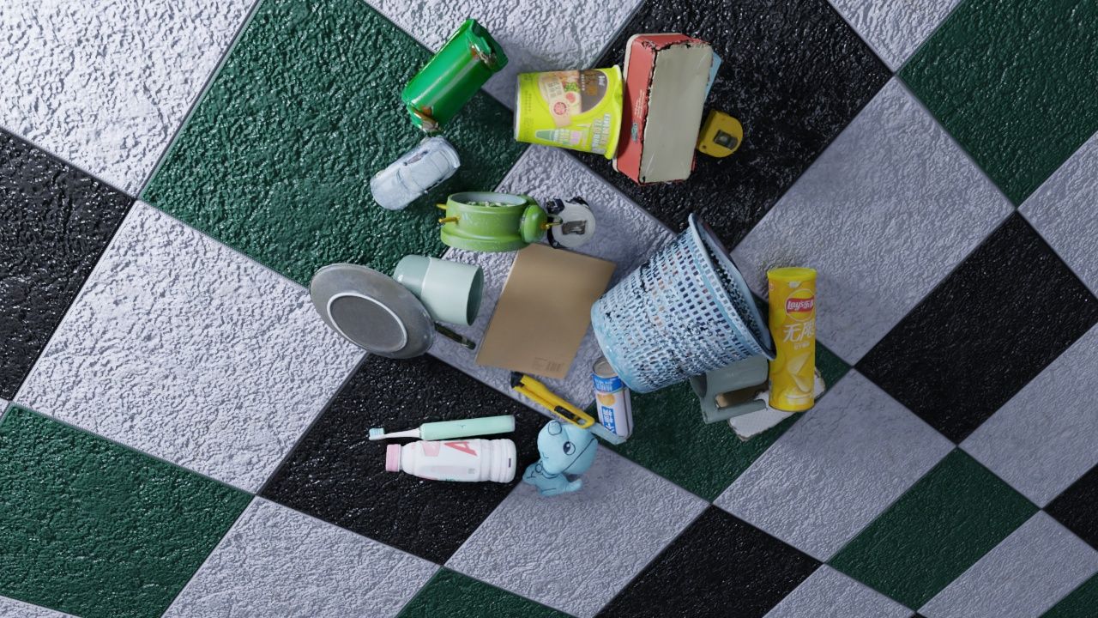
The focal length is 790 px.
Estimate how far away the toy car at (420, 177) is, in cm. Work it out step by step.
Opposite edges: (375, 202), (452, 146)
Actual size ≈ 12.0 cm
Apparent size = √((452 − 375)² + (202 − 146)²) = 95 px
Distance = focal length × actual size / apparent size = 790 × 12.0 / 95 = 99.8 cm
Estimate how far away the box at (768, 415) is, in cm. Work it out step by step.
Opposite edges: (728, 420), (818, 371)
Actual size ≈ 17.0 cm
Apparent size = √((818 − 728)² + (420 − 371)²) = 102 px
Distance = focal length × actual size / apparent size = 790 × 17.0 / 102 = 131.7 cm
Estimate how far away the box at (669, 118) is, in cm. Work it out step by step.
Opposite edges: (673, 33), (649, 184)
Actual size ≈ 18.1 cm
Apparent size = √((673 − 649)² + (184 − 33)²) = 153 px
Distance = focal length × actual size / apparent size = 790 × 18.1 / 153 = 93.5 cm
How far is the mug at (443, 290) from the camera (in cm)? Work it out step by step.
Opposite edges: (393, 278), (482, 295)
Actual size ≈ 12.1 cm
Apparent size = √((482 − 393)² + (295 − 278)²) = 91 px
Distance = focal length × actual size / apparent size = 790 × 12.1 / 91 = 105.0 cm
